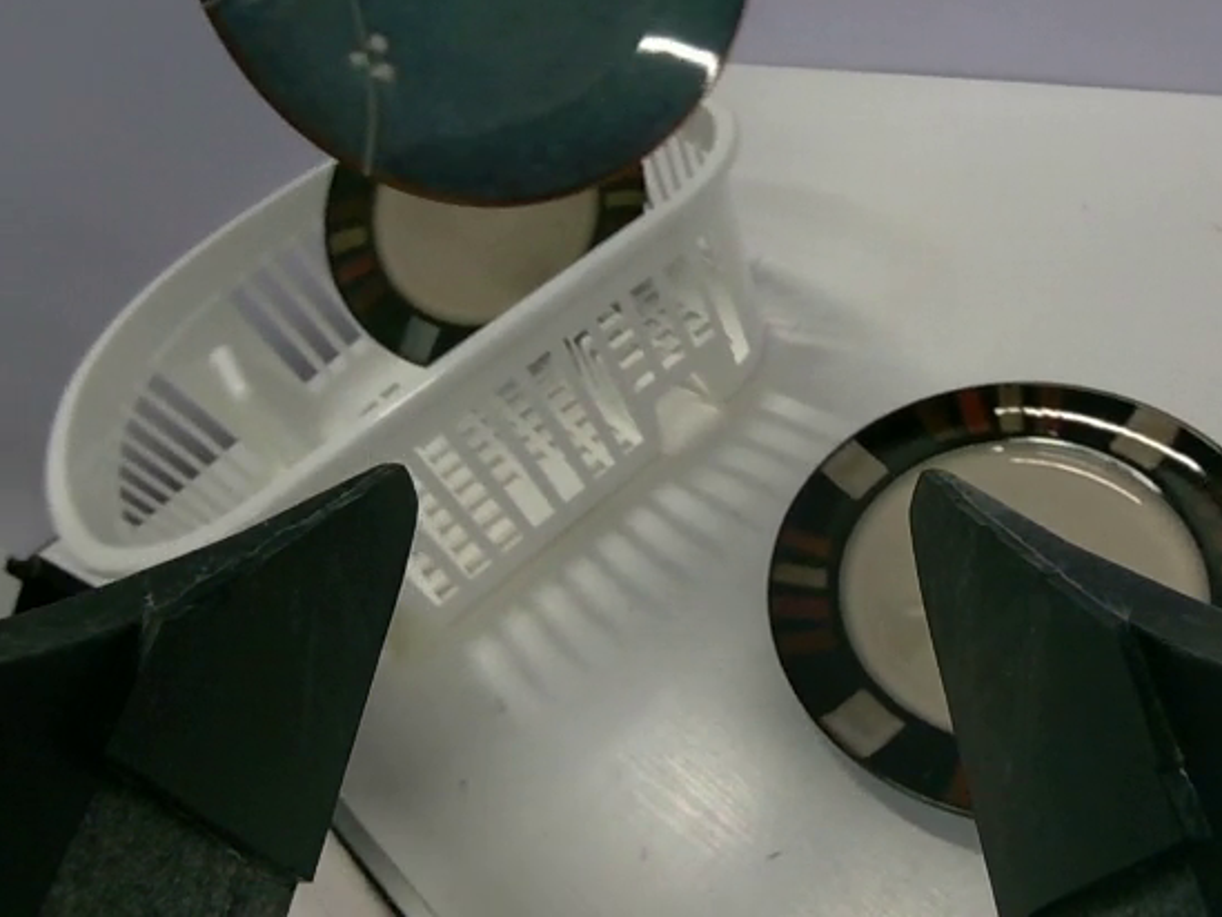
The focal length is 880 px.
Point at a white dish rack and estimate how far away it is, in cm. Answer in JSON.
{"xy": [234, 395], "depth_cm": 59.2}
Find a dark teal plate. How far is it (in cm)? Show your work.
Location: (486, 25)
Edges: (217, 26), (735, 26)
Size in the image = 735 - 217 = 518 px
Actual size: about 19.6 cm
Distance = focal length * actual size / size in the image = 880 * 19.6 / 518 = 33.3 cm
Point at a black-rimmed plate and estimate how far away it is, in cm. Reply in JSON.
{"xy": [1096, 466], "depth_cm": 42.3}
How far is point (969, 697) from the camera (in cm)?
11.7
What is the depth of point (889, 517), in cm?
44.3
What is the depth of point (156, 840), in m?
0.080
